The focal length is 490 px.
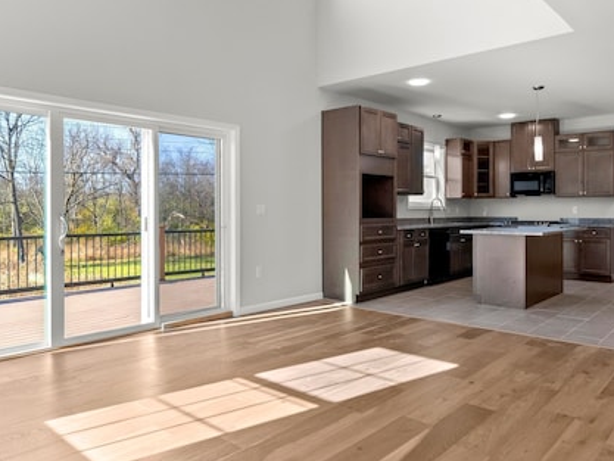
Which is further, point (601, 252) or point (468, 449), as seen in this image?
point (601, 252)

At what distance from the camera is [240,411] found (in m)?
2.81

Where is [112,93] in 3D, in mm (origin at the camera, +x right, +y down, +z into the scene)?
(-1686, -1201, 4357)

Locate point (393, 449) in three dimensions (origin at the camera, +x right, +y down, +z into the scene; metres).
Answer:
(0.41, 1.02, 2.29)

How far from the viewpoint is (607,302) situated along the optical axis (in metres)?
5.56

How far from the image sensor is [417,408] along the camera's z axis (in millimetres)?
2753

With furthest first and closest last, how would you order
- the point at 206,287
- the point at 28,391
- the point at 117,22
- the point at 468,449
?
the point at 206,287 > the point at 117,22 > the point at 28,391 > the point at 468,449

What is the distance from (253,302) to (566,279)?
4988 mm

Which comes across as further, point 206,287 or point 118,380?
point 206,287

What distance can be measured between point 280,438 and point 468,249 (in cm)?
614

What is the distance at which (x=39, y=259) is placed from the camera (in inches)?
164

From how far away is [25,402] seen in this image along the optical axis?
3.05 meters

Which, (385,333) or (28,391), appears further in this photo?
(385,333)

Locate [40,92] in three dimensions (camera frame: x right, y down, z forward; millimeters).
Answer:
(-2079, -1091, 3951)

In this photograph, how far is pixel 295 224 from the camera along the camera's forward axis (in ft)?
19.4

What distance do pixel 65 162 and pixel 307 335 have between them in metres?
2.54

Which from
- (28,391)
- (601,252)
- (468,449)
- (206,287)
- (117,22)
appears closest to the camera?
(468,449)

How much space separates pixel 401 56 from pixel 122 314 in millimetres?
3961

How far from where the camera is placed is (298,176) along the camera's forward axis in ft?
19.5

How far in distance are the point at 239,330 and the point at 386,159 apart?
2912 millimetres

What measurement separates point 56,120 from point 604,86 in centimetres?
598

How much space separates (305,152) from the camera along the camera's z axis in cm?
601

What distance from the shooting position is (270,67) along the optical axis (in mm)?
5576
